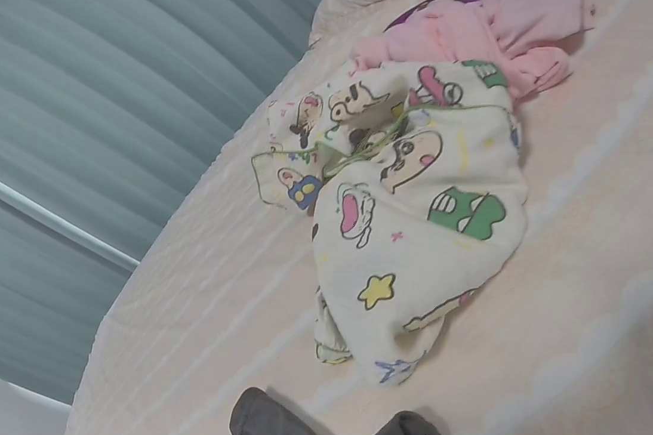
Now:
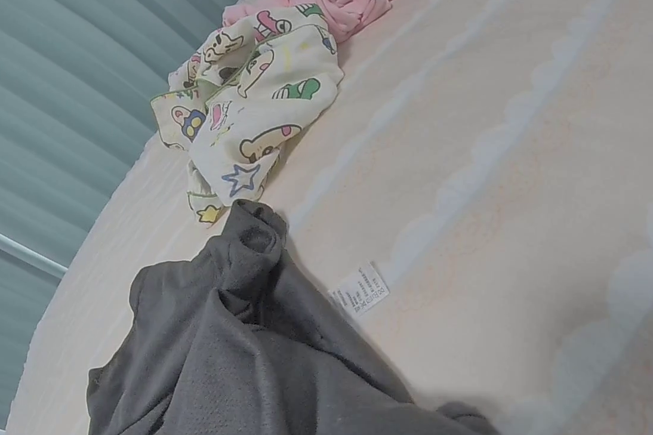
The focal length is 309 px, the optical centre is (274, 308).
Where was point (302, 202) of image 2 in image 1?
[478, 430]
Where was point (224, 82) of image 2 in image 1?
[355, 151]
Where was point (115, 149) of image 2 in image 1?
[187, 143]
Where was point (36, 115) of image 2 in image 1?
[105, 105]
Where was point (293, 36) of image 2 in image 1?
[470, 118]
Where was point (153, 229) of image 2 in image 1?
[246, 301]
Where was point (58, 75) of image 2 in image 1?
[128, 64]
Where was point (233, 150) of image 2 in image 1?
[397, 331]
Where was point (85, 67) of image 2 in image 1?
[156, 56]
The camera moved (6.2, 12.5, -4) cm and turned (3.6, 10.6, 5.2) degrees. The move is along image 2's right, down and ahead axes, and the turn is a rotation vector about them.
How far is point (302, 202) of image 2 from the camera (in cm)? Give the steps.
In image 1: (478, 430)
Lens distortion: too large to triangulate
Depth: about 18.3 cm
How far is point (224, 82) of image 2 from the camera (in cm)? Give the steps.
In image 1: (355, 151)
Lens distortion: too large to triangulate
Depth: about 28.1 cm
